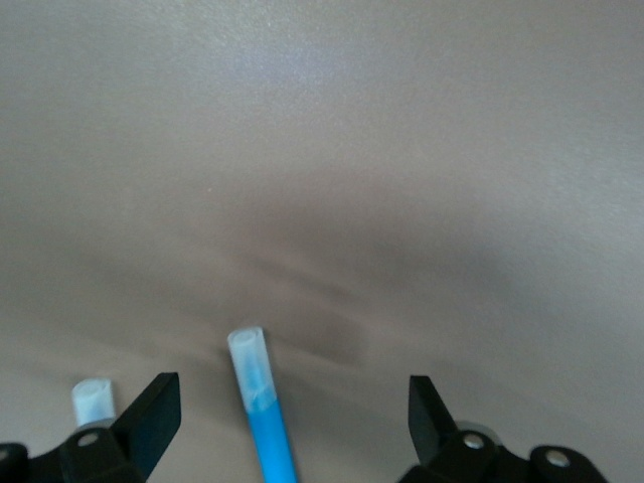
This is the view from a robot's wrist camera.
Q1. From the jaws, how far left or right is the blue marker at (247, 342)? Round it. Tell me briefly.
A1. Around 2 cm to the left.

Q2. Estimate how much forward motion is left before the fingertips draw level with the blue marker. Round it. Answer in a sentence.
A2. It's 1 cm.

Q3. up/down in my cam frame to face the blue marker
Answer in a sentence.
A3. Camera frame says up.

